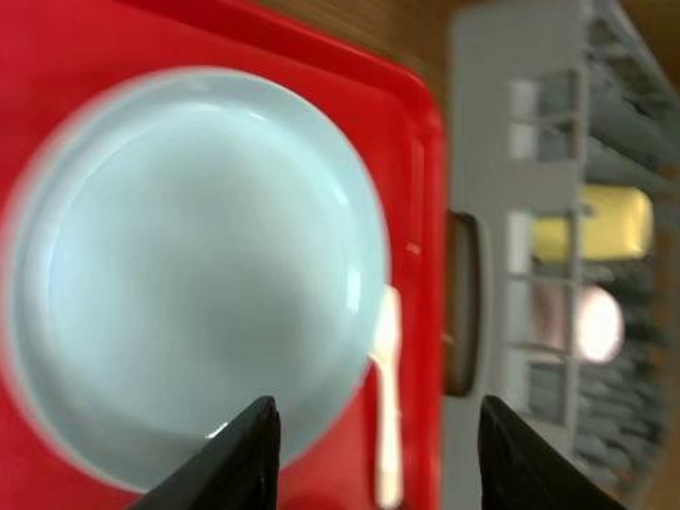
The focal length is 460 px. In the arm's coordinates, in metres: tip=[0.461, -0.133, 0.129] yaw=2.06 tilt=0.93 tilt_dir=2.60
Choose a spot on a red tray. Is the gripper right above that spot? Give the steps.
Red tray: at (29, 55)
Where the gripper would land: (126, 330)
Error right in the picture ≈ -0.031 m
Error up in the picture ≈ 0.101 m
Picture right, in the arm's axes = (cos(yaw), sin(yaw)) = (cos(2.06), sin(2.06)) = (-0.470, 0.883)
Picture up, in the arm's axes = (-sin(yaw), cos(yaw)) = (-0.883, -0.470)
Move = error right × picture right + error up × picture up = -0.031 × (-0.470, 0.883) + 0.101 × (-0.883, -0.470) = (-0.075, -0.075) m
Goal = tip + move = (0.461, -0.133) + (-0.075, -0.075) = (0.386, -0.208) m
Length of the move = √((-0.075)² + (-0.075)²) = 0.106 m
Lined up (within 0.02 m)? 0.106 ≥ 0.02, so no
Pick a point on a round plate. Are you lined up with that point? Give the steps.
Round plate: at (191, 261)
Where the gripper would land: (126, 330)
Error right in the picture ≈ 0.027 m
Error up in the picture ≈ 0.027 m
Picture right, in the arm's axes = (cos(yaw), sin(yaw)) = (cos(2.06), sin(2.06)) = (-0.470, 0.883)
Picture up, in the arm's axes = (-sin(yaw), cos(yaw)) = (-0.883, -0.470)
Move = error right × picture right + error up × picture up = 0.027 × (-0.470, 0.883) + 0.027 × (-0.883, -0.470) = (-0.037, 0.011) m
Goal = tip + move = (0.461, -0.133) + (-0.037, 0.011) = (0.424, -0.122) m
Length of the move = √((-0.037)² + 0.011²) = 0.039 m
Lined up (within 0.02 m)? 0.039 ≥ 0.02, so no
